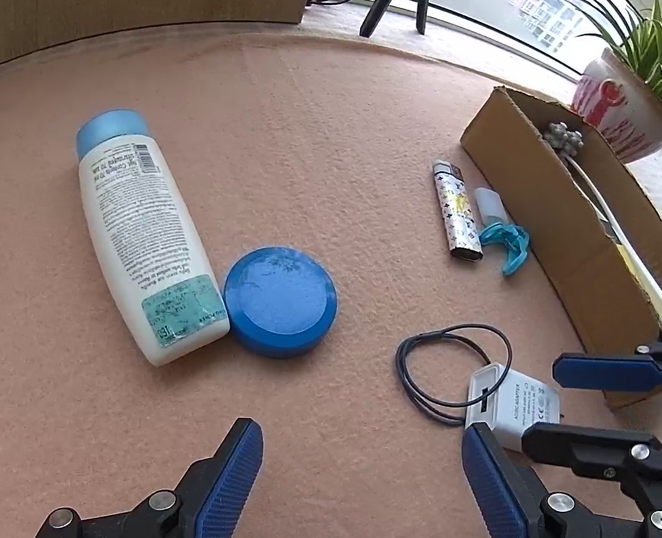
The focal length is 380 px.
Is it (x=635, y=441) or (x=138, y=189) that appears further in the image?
(x=138, y=189)

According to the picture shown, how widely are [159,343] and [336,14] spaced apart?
18.74 inches

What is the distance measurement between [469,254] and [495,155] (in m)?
0.11

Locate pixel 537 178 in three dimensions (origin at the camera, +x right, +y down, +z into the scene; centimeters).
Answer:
(14.5, -7.0, 23.6)

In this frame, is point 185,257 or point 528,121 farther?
point 528,121

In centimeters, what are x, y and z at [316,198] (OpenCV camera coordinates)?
(-0.9, -4.0, 21.4)

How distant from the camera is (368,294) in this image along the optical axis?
0.19 metres

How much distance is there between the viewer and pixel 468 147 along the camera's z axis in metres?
0.29

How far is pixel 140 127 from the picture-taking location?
176mm

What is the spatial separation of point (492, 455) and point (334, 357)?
0.293ft

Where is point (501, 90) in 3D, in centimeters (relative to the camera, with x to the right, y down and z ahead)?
(12.6, -14.3, 24.8)

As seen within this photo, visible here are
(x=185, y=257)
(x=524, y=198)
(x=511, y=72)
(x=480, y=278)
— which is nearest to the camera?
(x=185, y=257)

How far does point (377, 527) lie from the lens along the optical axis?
0.415 feet

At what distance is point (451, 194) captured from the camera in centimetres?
23.9

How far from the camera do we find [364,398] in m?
0.16

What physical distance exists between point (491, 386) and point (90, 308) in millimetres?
188

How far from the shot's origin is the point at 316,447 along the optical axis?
0.14 m

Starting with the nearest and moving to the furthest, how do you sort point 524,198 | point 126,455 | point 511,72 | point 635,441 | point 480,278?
point 635,441 < point 126,455 < point 480,278 < point 524,198 < point 511,72

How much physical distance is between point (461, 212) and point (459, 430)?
136 mm

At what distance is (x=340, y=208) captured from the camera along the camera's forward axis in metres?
0.21

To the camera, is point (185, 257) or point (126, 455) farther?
point (185, 257)

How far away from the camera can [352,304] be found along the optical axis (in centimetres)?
18.3

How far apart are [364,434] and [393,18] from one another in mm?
579
